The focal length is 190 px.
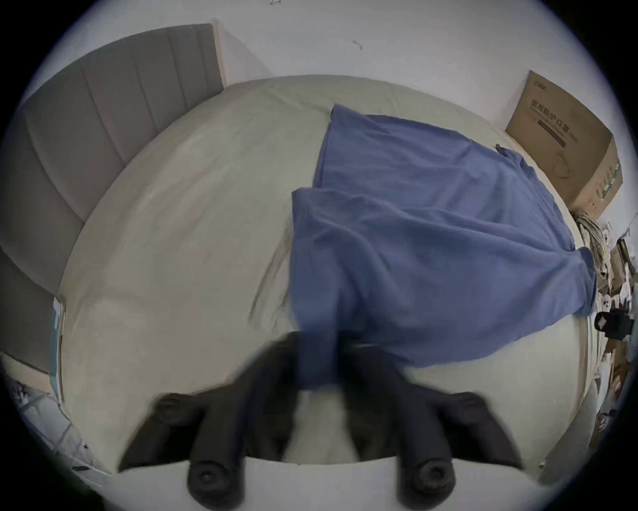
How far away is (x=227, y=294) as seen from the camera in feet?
0.383

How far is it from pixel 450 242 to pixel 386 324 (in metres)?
0.108

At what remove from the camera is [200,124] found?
28.4cm

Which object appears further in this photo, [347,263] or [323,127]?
[323,127]

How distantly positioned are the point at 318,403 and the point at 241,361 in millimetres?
64

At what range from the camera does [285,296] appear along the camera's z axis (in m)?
0.121

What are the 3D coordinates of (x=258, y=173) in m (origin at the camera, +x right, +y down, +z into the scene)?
(-0.064, -0.087, 0.179)

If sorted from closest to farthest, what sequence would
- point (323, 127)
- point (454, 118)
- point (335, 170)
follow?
point (335, 170) → point (323, 127) → point (454, 118)

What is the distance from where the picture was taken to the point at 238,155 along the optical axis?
198mm

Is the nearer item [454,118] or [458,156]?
[458,156]

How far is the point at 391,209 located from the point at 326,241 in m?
0.075

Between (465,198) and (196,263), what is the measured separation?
29.2cm

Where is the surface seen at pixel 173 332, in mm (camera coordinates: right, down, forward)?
(-102, 54, 100)

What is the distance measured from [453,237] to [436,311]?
79mm

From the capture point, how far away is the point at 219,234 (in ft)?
0.462

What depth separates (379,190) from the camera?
192mm

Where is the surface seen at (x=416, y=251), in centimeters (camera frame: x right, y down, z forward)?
(9.3, -0.5, 16.5)

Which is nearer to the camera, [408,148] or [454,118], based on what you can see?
[408,148]

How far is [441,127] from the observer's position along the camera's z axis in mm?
294

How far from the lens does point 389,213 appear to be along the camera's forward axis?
17.4 cm

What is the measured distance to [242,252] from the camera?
0.133 metres

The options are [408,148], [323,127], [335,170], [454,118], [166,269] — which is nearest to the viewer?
[166,269]

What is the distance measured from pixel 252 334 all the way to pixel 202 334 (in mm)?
36
